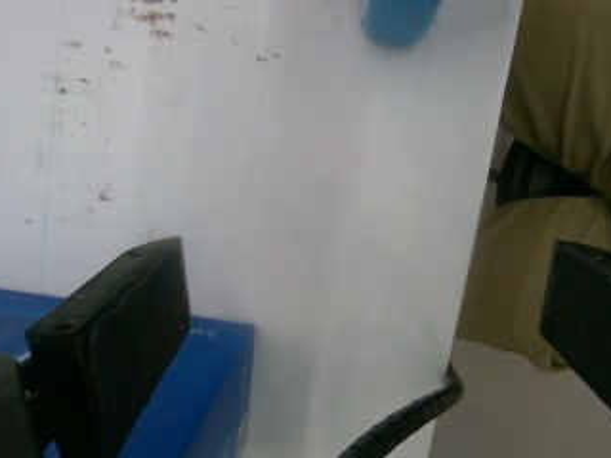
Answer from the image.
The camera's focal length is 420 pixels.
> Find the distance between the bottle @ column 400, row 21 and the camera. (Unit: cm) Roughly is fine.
23 cm
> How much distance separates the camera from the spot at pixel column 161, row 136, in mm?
282 mm
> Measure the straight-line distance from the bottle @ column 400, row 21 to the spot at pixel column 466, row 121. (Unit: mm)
77 mm
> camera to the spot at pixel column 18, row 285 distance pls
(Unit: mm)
302 mm
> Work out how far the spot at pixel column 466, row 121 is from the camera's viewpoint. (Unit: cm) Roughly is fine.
27 cm
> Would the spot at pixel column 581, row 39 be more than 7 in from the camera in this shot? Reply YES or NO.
YES
